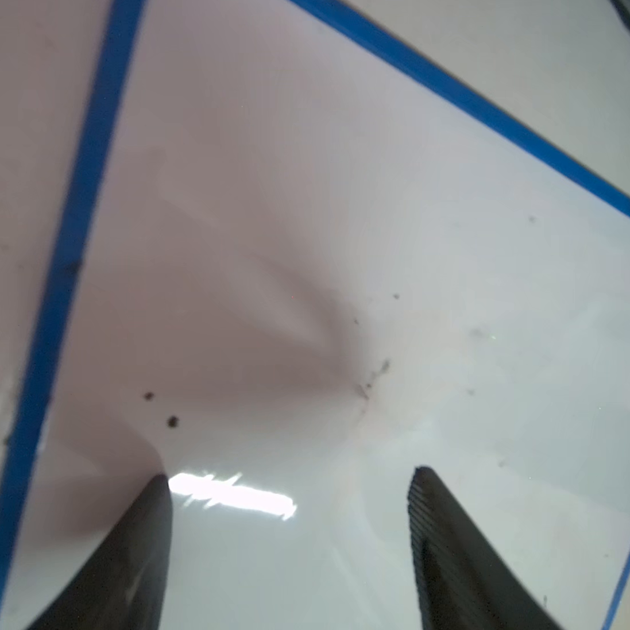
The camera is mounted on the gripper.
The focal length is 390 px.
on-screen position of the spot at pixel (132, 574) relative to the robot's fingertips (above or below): below
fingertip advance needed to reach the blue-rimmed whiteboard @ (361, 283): 3.8 centimetres
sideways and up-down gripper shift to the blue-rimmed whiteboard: right by 2.5 centimetres, up by 3.7 centimetres
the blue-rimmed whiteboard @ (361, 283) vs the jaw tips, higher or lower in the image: higher
